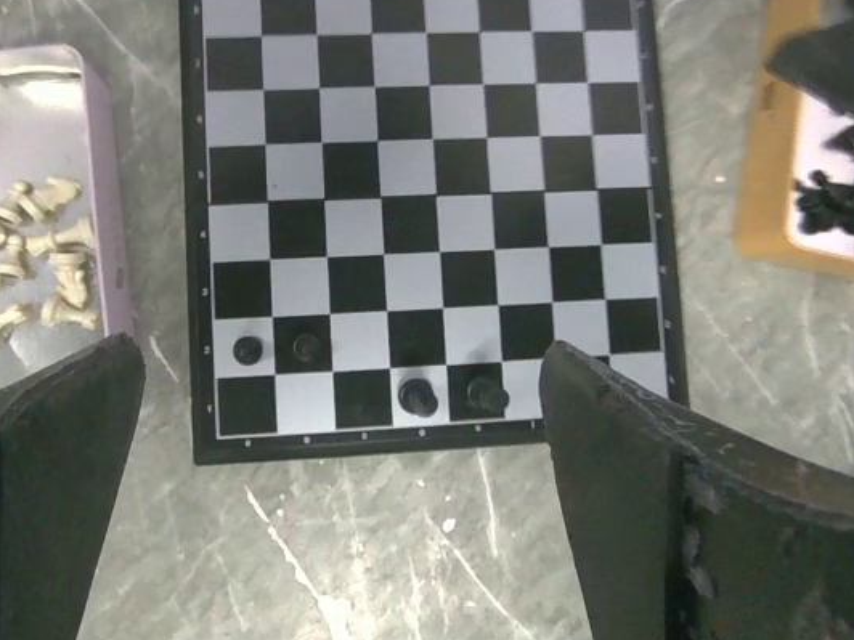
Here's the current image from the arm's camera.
How far are the pincers' tips from the small black pawn located at 418,401 (m)? Roughly is fine. 0.23
